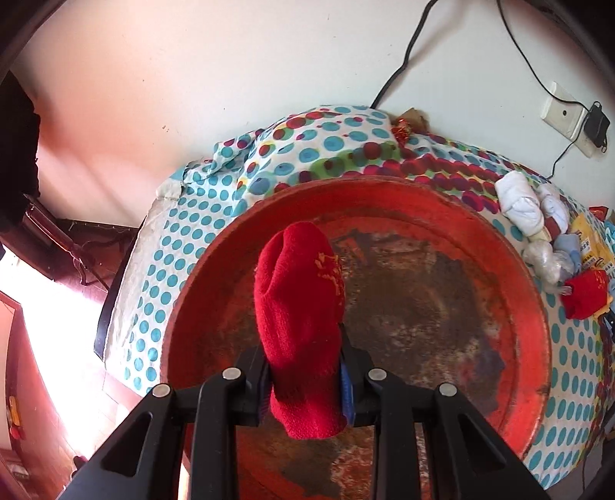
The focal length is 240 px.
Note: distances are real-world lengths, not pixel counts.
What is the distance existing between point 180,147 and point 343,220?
457 mm

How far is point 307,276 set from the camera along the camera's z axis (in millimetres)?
96

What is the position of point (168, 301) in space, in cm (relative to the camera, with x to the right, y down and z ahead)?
(-23.2, 6.1, 35.5)

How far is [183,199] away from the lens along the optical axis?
46.6cm

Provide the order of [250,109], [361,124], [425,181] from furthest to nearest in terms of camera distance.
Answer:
[250,109], [361,124], [425,181]

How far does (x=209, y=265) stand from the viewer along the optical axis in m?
0.172

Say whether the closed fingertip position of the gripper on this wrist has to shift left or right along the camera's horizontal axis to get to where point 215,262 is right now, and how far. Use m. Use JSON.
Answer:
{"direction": "left", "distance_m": 0.069}

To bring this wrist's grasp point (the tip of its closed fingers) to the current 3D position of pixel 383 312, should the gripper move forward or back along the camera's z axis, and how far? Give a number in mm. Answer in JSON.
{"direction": "forward", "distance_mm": 49}

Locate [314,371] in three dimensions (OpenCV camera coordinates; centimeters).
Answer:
(0.4, 3.9, 8.1)

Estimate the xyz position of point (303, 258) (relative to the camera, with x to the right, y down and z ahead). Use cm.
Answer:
(0.0, -0.3, 10.2)

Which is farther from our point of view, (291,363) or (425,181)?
(425,181)

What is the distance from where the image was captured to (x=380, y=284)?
0.623 feet

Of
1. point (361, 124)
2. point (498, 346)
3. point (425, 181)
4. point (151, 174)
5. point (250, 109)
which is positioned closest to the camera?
point (498, 346)

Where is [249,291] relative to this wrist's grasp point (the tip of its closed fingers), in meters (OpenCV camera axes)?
(-0.045, -0.013, 0.065)

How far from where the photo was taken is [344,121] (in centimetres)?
26.6

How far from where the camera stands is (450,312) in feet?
0.563

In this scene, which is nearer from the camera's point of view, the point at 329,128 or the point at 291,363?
the point at 291,363

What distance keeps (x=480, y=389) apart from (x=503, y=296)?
0.093 metres

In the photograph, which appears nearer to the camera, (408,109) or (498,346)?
(498,346)

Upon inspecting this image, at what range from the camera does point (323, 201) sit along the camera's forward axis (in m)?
0.210

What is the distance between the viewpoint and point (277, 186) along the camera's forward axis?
0.794 ft

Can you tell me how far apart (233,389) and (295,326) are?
3.2 centimetres

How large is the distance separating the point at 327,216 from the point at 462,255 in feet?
0.464

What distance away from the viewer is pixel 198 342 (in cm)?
16.7

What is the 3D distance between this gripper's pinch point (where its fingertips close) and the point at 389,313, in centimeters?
8.4

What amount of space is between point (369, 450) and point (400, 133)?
1.155 feet

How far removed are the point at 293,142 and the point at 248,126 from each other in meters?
0.183
